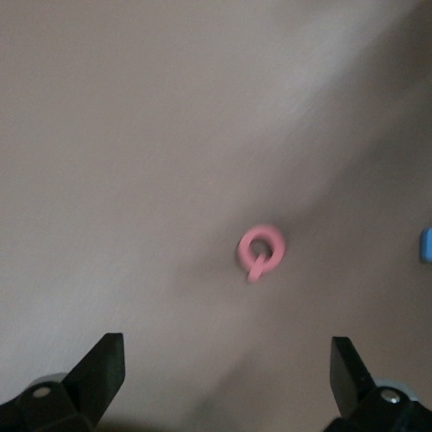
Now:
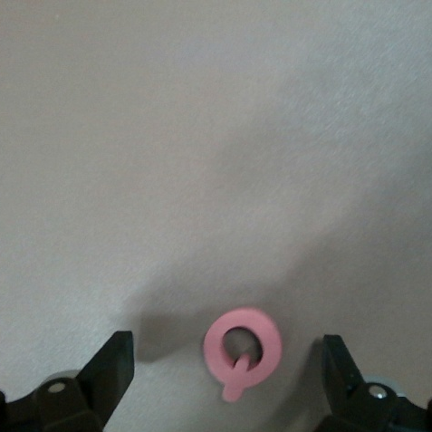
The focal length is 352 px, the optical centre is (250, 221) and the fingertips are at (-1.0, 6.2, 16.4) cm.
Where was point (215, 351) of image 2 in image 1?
[245, 251]
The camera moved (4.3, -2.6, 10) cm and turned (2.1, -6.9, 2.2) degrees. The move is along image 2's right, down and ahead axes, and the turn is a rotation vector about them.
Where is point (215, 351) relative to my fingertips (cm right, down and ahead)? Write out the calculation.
Same point in image 1: (245, 251)
Lens distortion: small
Without the rotation = (245, 251) rotated by (-2.1, 6.9, -2.2) degrees = (289, 264)
Disparity in y = 264 - 351 = -87 px
Pixels from centre = 264 - 221 = 43 px
Depth = (focal length * move down - pixels from centre * move ahead) / disparity = (352 * (-2.6) - 43 * 10) / (-87) = (-915.2 - 430) / (-87) = -1345.2 / (-87) = 15.5 cm
Right of the camera = (x - centre x) * depth / focal length = (215 - 250) * 15.5 / 352 = -1.5 cm
Down from the camera = (y - centre y) * depth / focal length = (351 - 221) * 15.5 / 352 = 5.7 cm
Offset = (right, down, depth) - fingertips = (-1.5, 5.7, 15.5) - (-1.0, 6.2, 16.4) = (-0.5, -0.5, -0.9) cm
Is that point where the fingertips would close? yes
